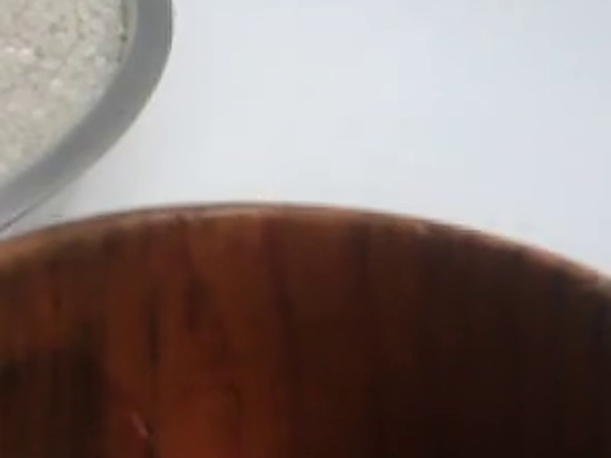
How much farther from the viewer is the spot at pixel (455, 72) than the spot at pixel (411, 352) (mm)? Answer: 180 mm
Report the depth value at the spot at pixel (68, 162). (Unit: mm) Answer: 182 mm
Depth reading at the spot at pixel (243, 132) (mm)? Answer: 261 mm
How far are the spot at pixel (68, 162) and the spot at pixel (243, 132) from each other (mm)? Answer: 85 mm
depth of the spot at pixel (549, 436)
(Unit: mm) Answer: 111 mm
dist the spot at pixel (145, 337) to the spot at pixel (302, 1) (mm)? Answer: 229 mm
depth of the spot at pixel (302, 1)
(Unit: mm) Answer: 327 mm
